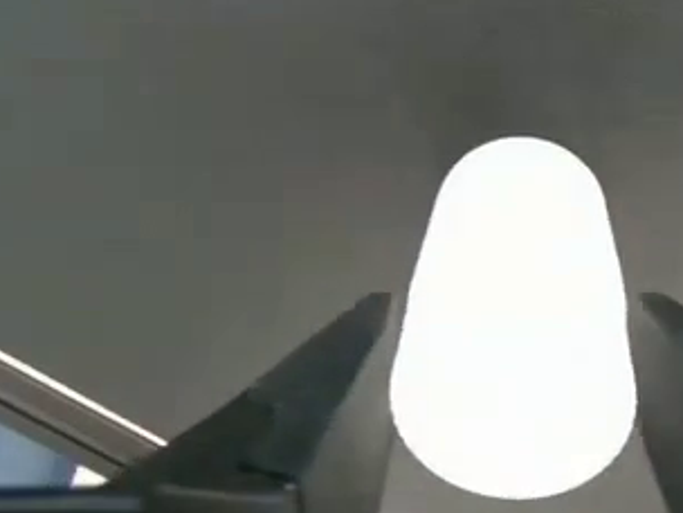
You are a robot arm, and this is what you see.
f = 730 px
[request] Work out which of point 178,136 and point 46,397 is closer to the camera.
[reply] Point 178,136.
[request] Say which is nearer to the lens: point 367,502 or point 481,50.
[reply] Point 367,502.
[request] Please tell me whether point 652,201 or point 313,446 is farther from the camera.
[reply] Point 652,201.
[request] Q: distance between point 652,201 and point 178,136?
[reply] 0.101 meters.
[request] Depth reading at point 666,118?
[reply] 0.132 meters.
[request] Estimate, in the real 3D scene, the distance from point 481,50 to point 666,118.
[reply] 0.038 meters.
[request] Between point 313,446 and point 367,502, what's the distance?
[reply] 0.026 meters.
